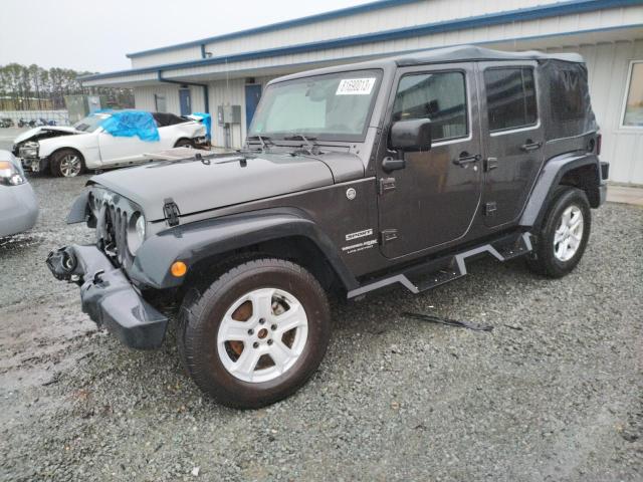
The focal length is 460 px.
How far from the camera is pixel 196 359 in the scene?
2.29 metres

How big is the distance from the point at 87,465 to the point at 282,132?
244 cm

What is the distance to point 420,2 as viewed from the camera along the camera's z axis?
11586 millimetres

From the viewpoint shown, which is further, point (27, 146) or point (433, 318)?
point (27, 146)

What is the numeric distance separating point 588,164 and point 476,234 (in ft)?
5.21

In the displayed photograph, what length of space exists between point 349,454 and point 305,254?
1151 millimetres

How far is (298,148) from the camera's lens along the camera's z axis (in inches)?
127

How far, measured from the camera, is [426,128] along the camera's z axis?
2648 mm

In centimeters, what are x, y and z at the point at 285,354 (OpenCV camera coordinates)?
(-20, 65, 259)

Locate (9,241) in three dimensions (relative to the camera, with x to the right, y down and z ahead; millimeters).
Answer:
(-3898, 6, 5723)

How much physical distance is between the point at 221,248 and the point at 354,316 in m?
1.67

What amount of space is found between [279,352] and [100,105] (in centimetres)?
2981

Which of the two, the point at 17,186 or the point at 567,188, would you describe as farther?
the point at 17,186

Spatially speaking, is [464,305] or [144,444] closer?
[144,444]

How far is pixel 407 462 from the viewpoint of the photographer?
2.14 metres

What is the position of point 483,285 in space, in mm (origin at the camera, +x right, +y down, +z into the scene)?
(1495, 412, 4219)

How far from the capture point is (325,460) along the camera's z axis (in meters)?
2.16

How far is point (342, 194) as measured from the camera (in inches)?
107

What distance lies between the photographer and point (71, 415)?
2502 mm

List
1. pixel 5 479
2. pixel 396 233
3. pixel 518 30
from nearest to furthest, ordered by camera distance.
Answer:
pixel 5 479, pixel 396 233, pixel 518 30

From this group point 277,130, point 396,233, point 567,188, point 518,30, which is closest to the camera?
point 396,233

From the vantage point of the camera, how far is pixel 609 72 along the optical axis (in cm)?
834

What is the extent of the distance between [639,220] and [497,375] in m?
4.97
